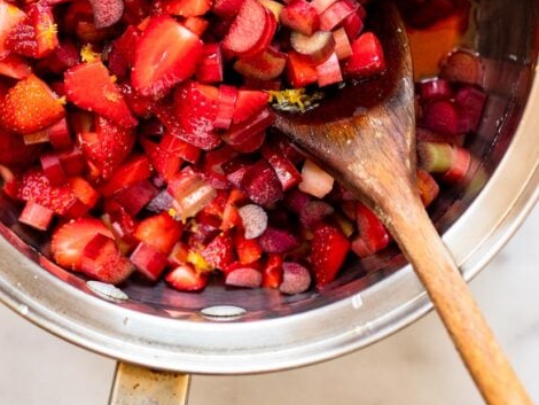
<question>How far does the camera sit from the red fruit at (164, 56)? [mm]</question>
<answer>It's about 516 mm away.</answer>
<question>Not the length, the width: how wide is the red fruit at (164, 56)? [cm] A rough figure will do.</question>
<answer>I'd say 2 cm.</answer>
